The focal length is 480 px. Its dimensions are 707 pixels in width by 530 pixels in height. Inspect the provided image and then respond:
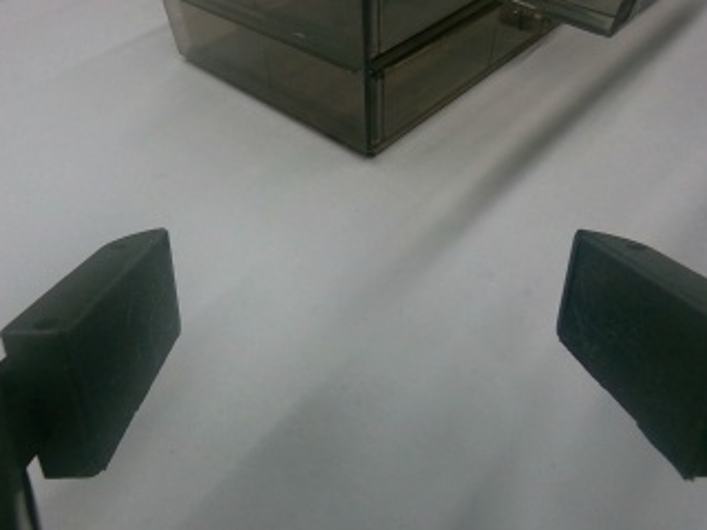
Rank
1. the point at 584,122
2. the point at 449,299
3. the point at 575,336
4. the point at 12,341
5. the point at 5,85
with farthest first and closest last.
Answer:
1. the point at 5,85
2. the point at 584,122
3. the point at 449,299
4. the point at 575,336
5. the point at 12,341

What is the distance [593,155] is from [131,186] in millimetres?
175

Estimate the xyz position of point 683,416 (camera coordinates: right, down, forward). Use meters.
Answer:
(0.045, 0.021, 0.066)

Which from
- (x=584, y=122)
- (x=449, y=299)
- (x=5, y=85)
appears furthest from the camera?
(x=5, y=85)

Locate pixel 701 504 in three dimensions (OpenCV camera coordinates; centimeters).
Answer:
(7.3, 5.1, 10.4)

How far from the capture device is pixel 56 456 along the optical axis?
6.2cm

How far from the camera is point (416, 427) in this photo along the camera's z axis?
116mm

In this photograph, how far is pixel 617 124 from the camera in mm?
193

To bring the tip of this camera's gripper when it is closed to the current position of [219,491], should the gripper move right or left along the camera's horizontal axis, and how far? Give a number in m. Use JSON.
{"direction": "left", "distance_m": 0.036}

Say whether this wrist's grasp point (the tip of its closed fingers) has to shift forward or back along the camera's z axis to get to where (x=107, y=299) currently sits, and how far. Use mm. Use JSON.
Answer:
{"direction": "back", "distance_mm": 44}

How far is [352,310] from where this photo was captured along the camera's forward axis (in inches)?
5.48

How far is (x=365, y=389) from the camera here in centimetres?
12.3

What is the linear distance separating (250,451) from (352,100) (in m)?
0.120

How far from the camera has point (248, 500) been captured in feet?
0.348

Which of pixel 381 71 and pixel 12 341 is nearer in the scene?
pixel 12 341

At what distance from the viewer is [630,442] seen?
0.113m

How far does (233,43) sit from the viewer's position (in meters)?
0.202

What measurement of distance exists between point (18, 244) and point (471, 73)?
189mm

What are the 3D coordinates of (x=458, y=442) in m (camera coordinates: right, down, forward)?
(0.025, 0.042, 0.113)

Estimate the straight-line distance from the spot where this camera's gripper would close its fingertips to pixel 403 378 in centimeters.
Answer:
2.7

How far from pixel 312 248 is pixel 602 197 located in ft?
0.330

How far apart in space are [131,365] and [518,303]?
0.105 metres

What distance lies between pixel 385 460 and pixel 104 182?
149mm

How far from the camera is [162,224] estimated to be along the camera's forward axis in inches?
6.53

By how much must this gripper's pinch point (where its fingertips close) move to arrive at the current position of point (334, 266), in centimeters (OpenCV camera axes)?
(-1.2, -0.6, 3.8)

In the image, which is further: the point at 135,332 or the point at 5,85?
the point at 5,85

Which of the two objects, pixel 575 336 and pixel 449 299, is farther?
pixel 449 299
